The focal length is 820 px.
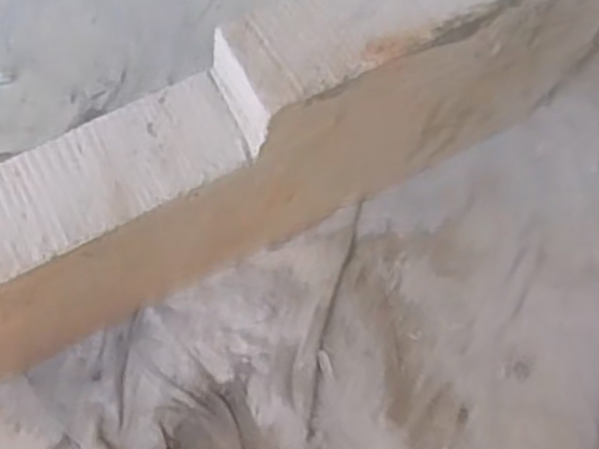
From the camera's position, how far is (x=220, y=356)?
2.022ft

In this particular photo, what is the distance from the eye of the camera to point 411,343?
0.634 metres

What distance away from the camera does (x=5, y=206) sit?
48.5cm

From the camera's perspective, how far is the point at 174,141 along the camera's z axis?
1.682 ft

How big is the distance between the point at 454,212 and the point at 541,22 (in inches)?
6.81

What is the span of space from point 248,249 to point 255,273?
0.064 ft

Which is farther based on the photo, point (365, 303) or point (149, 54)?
point (149, 54)

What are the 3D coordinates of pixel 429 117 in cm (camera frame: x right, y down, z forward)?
(9.2, -7.8, 60.8)

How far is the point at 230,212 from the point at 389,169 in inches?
5.58

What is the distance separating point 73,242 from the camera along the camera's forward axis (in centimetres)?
48.3

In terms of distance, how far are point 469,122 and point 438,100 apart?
0.081m

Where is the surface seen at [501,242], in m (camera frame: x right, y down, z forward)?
(0.155, 0.012, 0.673)

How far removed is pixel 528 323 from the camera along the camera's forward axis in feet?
2.115

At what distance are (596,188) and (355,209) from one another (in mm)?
193

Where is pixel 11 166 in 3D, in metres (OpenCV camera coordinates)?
(-0.180, -0.036, 0.495)

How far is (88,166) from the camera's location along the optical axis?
0.501 metres

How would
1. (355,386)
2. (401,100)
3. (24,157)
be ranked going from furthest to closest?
(355,386)
(401,100)
(24,157)

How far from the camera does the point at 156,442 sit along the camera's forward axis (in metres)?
0.573

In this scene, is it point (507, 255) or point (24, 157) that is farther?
point (507, 255)

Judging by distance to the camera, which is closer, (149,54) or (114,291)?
(114,291)

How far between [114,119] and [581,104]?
16.29 inches

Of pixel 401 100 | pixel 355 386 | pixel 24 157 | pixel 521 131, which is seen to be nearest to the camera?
pixel 24 157

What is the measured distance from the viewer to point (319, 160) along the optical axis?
57.0 centimetres
